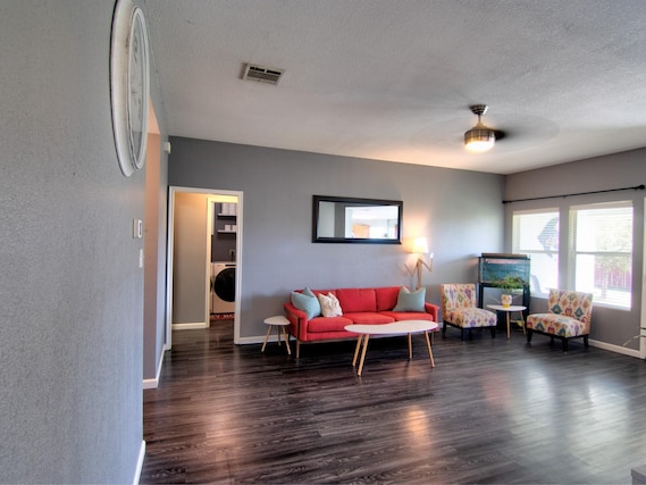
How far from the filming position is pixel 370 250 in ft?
18.8

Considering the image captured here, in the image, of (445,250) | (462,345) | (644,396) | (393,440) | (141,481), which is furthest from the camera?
(445,250)

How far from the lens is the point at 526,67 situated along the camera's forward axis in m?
2.62

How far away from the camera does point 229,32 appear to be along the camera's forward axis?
2.32 m

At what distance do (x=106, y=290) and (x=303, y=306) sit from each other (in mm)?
3437

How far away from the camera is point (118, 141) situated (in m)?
1.39

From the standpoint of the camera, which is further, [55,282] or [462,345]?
[462,345]

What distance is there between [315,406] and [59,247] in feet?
8.89

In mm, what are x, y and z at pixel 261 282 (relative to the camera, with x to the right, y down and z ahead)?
(-851, 556, 5092)

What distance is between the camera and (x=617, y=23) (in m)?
2.06

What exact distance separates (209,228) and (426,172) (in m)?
3.71

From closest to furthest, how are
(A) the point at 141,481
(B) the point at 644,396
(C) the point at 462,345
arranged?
1. (A) the point at 141,481
2. (B) the point at 644,396
3. (C) the point at 462,345

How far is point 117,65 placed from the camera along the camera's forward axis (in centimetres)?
130

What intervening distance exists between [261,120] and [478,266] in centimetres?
457

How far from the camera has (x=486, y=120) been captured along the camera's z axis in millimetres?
3791

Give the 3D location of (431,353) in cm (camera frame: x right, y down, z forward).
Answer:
(136, 138, 446)

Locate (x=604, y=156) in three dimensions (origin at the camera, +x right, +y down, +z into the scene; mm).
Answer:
(4084, -1250, 5139)

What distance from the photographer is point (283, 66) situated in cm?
273

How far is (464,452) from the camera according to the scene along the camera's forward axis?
2.40 metres

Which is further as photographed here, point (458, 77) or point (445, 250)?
point (445, 250)

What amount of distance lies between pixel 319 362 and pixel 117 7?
3.78m

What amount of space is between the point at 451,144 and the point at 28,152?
4760mm

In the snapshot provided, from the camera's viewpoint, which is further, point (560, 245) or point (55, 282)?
point (560, 245)
